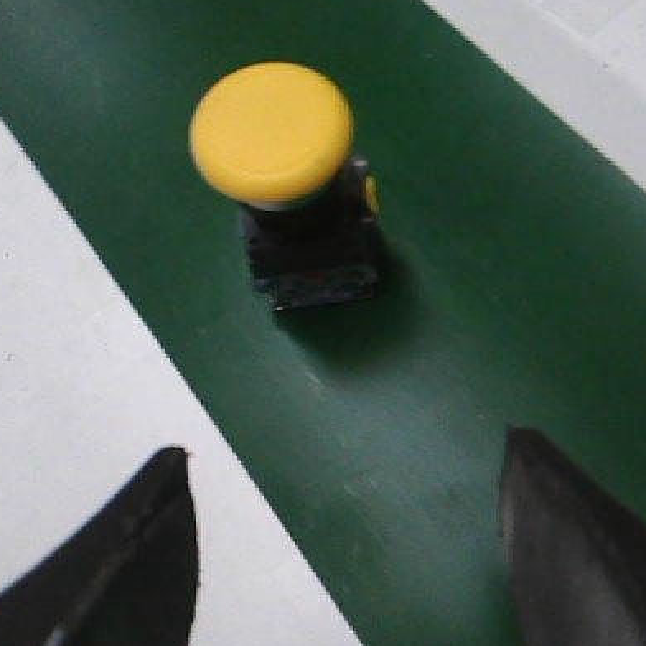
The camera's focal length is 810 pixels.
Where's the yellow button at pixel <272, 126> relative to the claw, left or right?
Left.
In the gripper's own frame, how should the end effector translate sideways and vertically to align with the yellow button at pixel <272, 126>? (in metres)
It's 0.019 metres to the left and 0.038 metres up.
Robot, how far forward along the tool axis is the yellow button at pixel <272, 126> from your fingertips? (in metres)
Still 0.093 metres.
